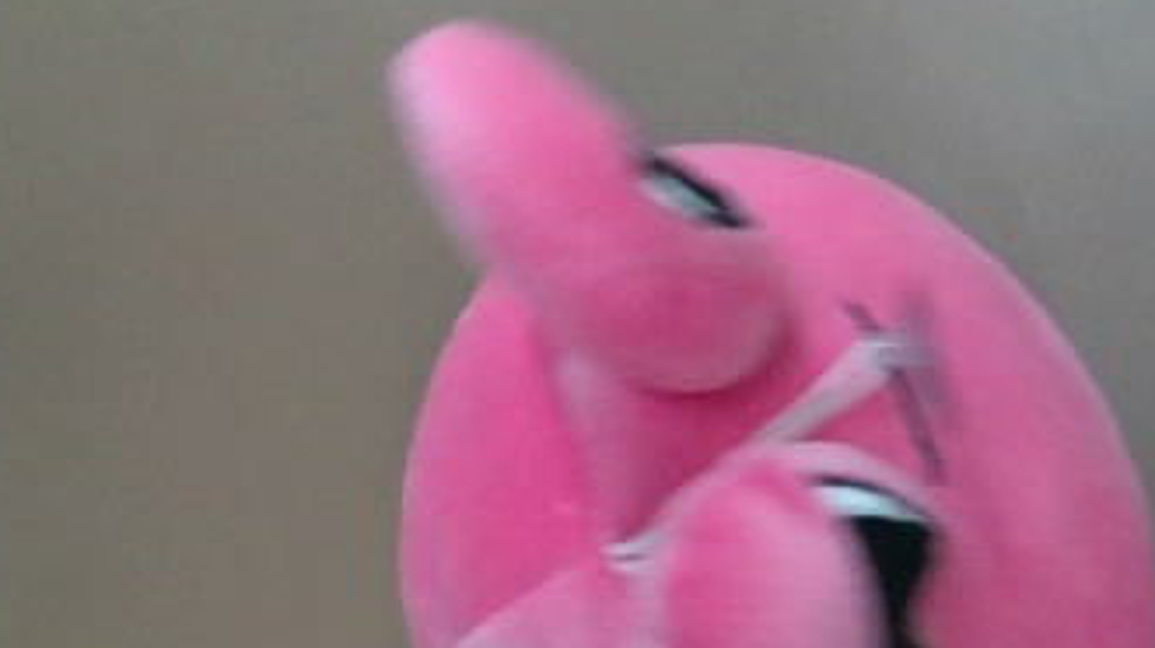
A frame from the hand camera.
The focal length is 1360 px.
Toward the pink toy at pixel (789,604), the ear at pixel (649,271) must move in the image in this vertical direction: down.
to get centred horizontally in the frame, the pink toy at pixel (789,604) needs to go left.
